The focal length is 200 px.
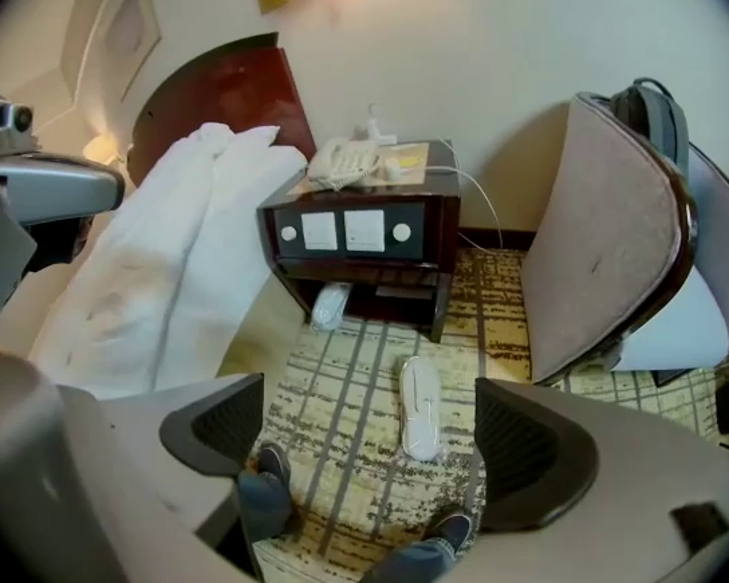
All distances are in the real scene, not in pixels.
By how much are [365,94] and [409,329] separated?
2.829 feet

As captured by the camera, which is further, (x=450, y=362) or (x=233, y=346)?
(x=450, y=362)

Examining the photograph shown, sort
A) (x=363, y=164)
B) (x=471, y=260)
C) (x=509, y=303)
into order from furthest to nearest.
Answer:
(x=471, y=260)
(x=509, y=303)
(x=363, y=164)

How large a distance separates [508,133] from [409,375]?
87.4 centimetres

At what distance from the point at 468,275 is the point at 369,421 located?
690 millimetres

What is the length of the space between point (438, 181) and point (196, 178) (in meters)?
0.599

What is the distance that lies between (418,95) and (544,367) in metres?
0.927

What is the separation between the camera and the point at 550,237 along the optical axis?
0.499 meters

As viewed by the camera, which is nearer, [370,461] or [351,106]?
[370,461]

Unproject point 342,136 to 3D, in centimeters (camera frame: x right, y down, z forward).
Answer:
(-9.0, -60.8, 66.6)

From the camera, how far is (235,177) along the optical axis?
48.5 centimetres

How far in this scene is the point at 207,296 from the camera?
416mm

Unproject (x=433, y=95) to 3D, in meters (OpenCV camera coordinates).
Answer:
(0.224, -0.635, 0.473)

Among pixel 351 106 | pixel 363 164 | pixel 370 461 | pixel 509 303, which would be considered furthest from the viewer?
pixel 509 303

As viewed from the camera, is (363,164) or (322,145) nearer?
(363,164)

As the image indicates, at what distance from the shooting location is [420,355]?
66.7 centimetres

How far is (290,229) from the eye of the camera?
48.1cm

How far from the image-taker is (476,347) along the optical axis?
635 mm

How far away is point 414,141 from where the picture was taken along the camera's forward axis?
598 millimetres

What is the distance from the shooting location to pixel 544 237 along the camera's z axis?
53.6 cm

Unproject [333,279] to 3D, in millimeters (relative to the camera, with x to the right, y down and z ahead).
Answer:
(-86, -32, 549)

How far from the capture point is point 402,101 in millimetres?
512

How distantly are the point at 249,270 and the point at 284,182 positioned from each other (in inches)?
12.63
